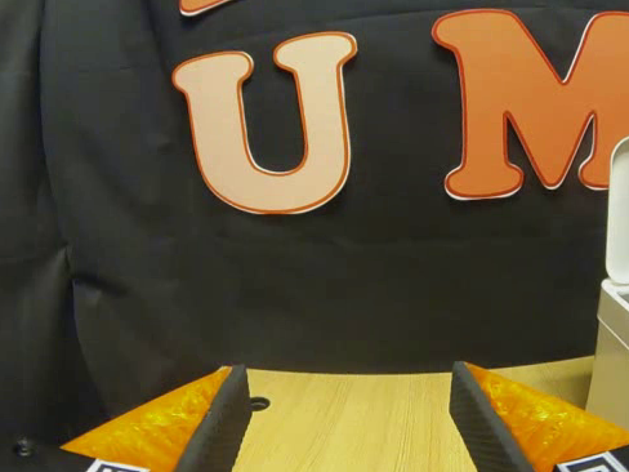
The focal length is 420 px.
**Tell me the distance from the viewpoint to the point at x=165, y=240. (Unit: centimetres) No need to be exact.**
63 cm

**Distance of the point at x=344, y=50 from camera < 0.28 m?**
no

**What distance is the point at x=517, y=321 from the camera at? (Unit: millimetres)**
521 mm

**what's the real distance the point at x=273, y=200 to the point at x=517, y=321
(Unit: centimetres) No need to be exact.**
39 cm

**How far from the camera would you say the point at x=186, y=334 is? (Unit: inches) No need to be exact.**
26 in

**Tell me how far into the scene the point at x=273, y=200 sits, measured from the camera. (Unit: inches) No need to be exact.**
22 in

